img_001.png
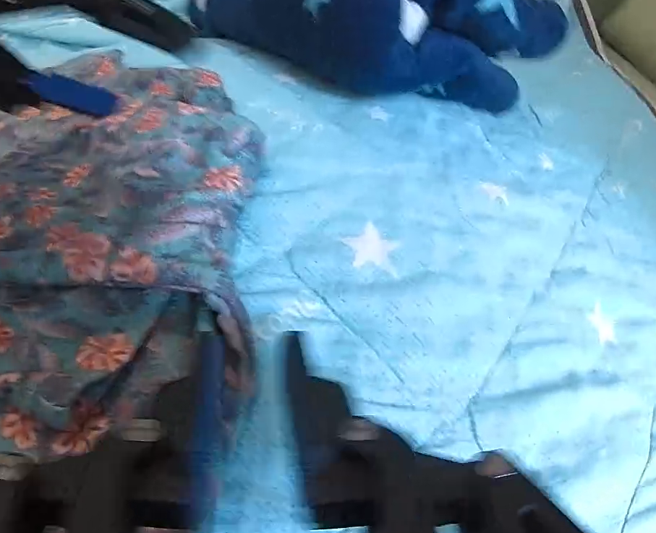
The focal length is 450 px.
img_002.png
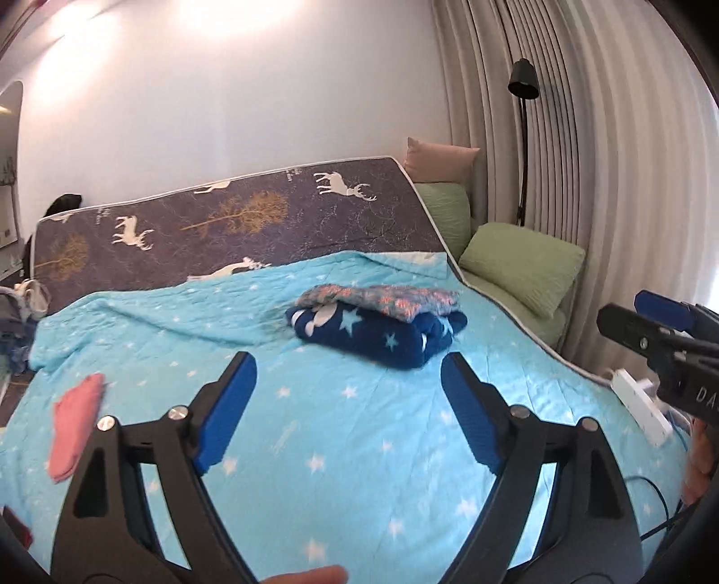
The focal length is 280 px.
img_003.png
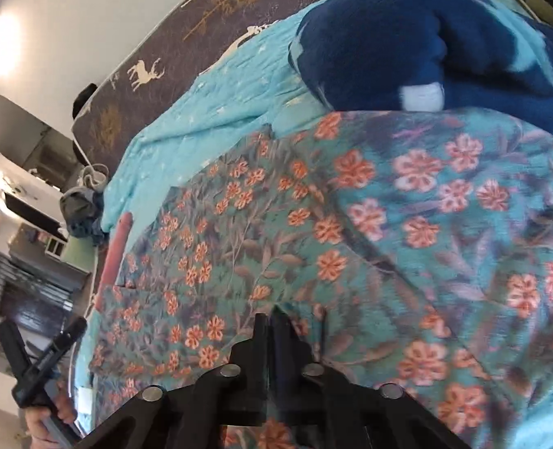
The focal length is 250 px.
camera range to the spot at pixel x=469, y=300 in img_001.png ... 18.3cm
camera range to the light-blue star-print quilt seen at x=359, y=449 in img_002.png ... 28.5cm
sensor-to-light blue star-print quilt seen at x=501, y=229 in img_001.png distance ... 22.3cm
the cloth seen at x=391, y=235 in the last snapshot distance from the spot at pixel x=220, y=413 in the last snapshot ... 9.5cm
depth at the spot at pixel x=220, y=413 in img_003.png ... 5.7cm
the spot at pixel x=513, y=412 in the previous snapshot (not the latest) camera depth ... 7.2cm
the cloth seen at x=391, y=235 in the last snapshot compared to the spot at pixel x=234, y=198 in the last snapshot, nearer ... the cloth seen at x=391, y=235 in the last snapshot
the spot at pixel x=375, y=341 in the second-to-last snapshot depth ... 45.9cm
